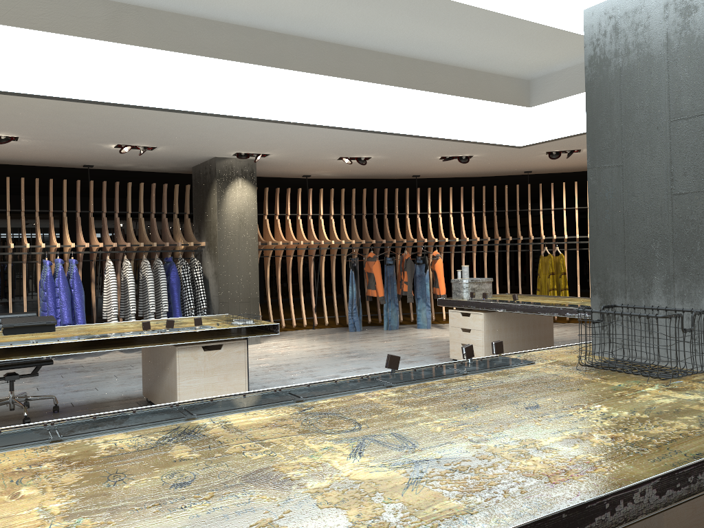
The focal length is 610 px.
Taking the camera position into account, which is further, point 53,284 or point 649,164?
point 53,284

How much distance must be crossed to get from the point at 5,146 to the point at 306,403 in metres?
7.12

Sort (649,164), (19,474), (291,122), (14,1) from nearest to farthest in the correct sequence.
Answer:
1. (19,474)
2. (649,164)
3. (14,1)
4. (291,122)

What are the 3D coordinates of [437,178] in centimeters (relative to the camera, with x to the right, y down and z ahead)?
(183, -160, 1301)

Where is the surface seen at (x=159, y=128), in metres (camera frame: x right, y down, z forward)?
(-2.17, -1.41, 6.90)

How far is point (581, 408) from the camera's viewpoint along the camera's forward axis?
6.88 ft

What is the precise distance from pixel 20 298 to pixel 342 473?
15364 mm

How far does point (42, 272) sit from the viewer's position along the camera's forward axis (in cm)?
832

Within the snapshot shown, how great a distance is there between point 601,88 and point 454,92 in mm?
1843

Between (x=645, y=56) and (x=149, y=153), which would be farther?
(x=149, y=153)

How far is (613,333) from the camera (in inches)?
120

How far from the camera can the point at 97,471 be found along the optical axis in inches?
61.9

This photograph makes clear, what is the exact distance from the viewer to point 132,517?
50.7 inches

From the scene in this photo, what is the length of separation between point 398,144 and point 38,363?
16.9ft

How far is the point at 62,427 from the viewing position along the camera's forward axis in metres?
1.96

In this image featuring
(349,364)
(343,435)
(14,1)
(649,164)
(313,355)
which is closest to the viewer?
(343,435)

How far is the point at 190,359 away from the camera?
4677 millimetres

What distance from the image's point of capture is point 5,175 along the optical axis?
11102mm

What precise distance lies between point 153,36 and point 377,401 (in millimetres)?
2590

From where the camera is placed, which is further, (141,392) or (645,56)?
(141,392)

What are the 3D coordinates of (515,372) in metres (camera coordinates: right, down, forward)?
(0.74, 0.54, 2.75)

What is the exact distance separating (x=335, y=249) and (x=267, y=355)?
3240 millimetres

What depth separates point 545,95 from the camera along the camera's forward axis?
202 inches
